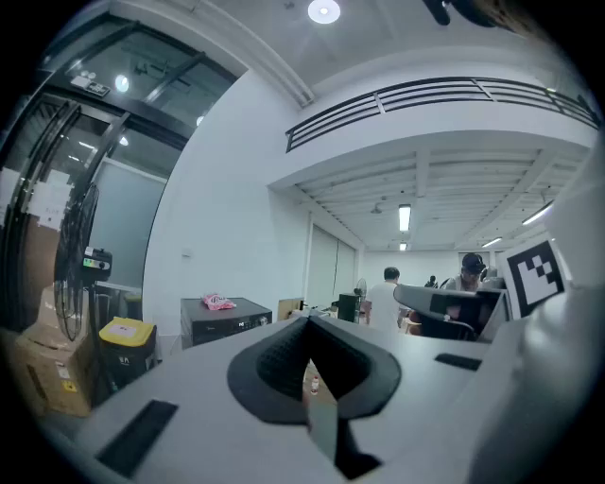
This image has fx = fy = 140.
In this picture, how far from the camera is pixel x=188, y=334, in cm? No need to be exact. 65
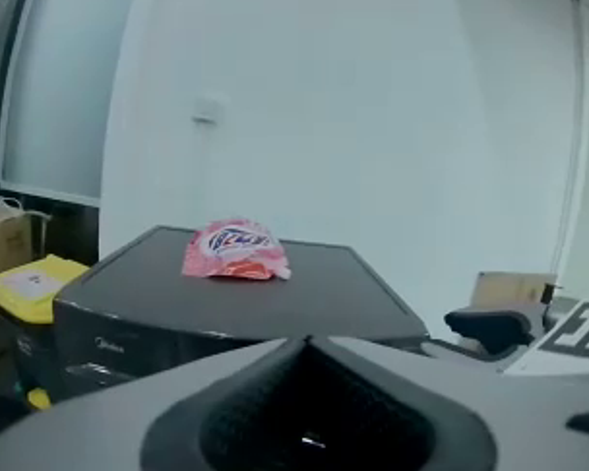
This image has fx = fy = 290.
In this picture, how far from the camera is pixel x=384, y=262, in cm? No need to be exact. 123
